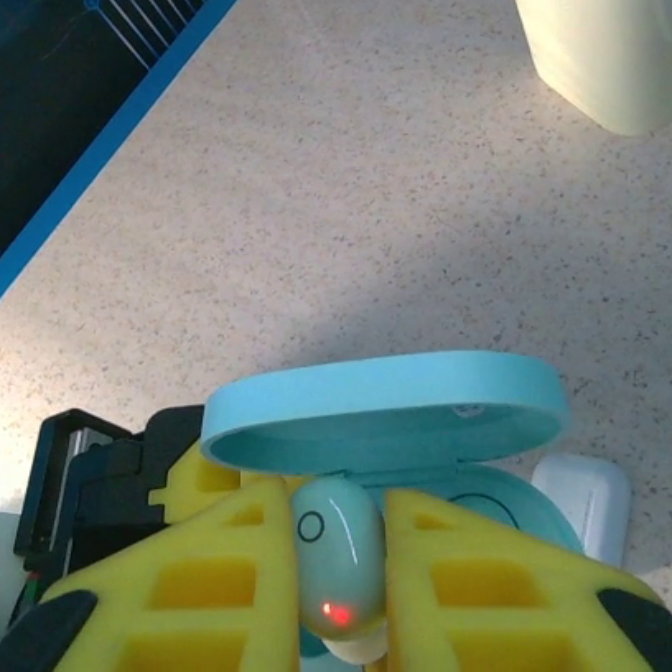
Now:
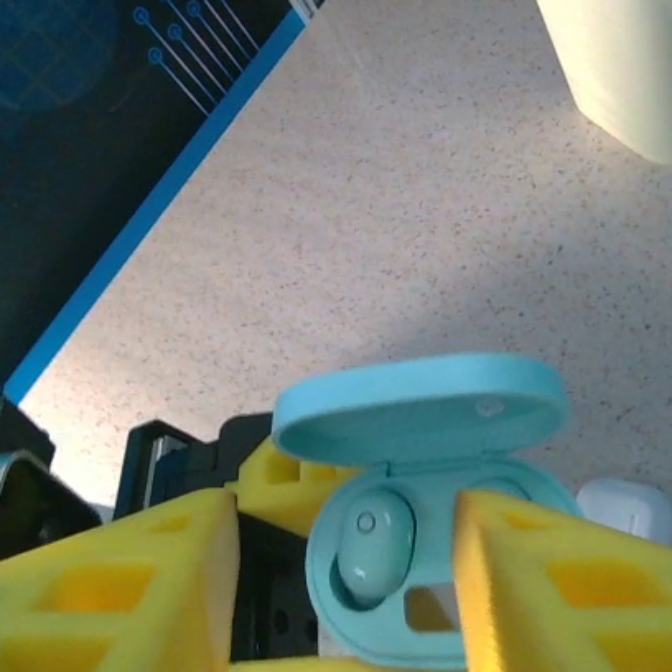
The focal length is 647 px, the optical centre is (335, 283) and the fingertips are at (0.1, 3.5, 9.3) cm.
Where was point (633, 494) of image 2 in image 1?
[590, 469]
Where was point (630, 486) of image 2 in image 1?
[586, 461]
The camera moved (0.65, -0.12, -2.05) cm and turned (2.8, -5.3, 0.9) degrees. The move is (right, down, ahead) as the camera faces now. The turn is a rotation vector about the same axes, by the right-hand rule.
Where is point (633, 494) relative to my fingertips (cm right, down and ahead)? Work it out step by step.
In image 1: (590, 469)
Lens distortion: small
Corrected for the turn = (590, 469) rotated by (-2.8, 5.3, -0.9) degrees = (670, 508)
Shift in x = 670 - 633 = 37 px
Pixels from centre = 670 - 335 = 335 px
Depth = (focal length * move right - pixels from centre * move ahead) / shift = (647 * 0.65 - 335 * (-2.05)) / 37 = (420.55 - (-686.75)) / 37 = 1107.3 / 37 = 29.9 cm
Right of the camera: about 14.0 cm
Down from the camera: about 9.9 cm
From the fingertips = (right, down, depth) - fingertips = (14.0, 9.9, 29.9) - (0.1, 3.5, 9.3) = (13.9, 6.4, 20.6) cm
Between the fingers? no
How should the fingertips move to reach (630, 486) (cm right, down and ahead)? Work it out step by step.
In image 1: (586, 461)
Lens distortion: small
Corrected for the turn = (586, 461) rotated by (-2.8, 5.3, -0.9) degrees = (665, 499)
Shift in x = 665 - 630 = 35 px
Pixels from centre = 665 - 335 = 330 px
Depth = (focal length * move right - pixels from centre * move ahead) / shift = (647 * 0.65 - 330 * (-2.05)) / 35 = (420.55 - (-676.5)) / 35 = 1097.05 / 35 = 31.3 cm
Right of the camera: about 14.5 cm
Down from the camera: about 10.0 cm
From the fingertips = (right, down, depth) - fingertips = (14.5, 10.0, 31.3) - (0.1, 3.5, 9.3) = (14.4, 6.5, 22.0) cm
Between the fingers? no
